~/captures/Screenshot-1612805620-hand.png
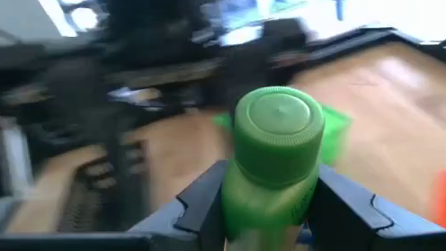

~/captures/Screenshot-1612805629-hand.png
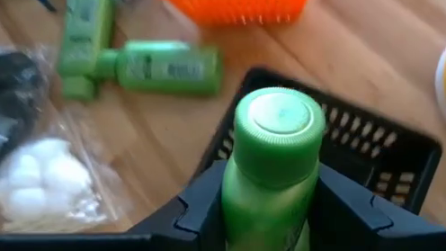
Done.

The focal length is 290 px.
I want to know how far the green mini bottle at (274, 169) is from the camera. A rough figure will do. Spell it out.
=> Seven centimetres.
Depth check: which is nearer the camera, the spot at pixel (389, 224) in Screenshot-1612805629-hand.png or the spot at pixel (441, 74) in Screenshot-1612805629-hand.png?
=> The spot at pixel (389, 224) in Screenshot-1612805629-hand.png.
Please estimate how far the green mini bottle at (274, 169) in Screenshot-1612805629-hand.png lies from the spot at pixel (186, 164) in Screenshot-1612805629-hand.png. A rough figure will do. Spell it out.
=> Sixteen centimetres.
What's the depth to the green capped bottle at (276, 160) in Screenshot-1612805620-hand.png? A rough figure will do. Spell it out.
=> Seven centimetres.
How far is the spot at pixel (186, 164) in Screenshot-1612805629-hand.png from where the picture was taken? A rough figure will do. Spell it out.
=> Twenty-two centimetres.
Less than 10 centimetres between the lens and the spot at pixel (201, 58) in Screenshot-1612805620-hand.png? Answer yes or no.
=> No.
